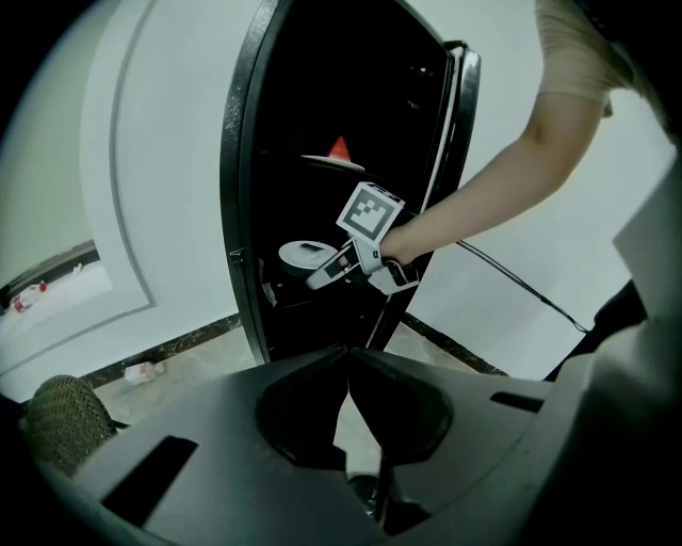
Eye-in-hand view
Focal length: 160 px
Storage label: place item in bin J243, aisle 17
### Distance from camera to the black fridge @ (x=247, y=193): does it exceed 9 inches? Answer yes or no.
no

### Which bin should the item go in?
The item should go in bin J243.

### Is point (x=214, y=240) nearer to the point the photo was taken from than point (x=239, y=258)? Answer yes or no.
no

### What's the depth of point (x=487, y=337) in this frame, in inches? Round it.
23

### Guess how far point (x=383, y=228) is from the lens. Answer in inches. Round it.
8

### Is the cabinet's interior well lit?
No, the inside of the cabinet is very dark.

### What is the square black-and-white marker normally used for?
Visual tracking by a camera

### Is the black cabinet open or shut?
Open

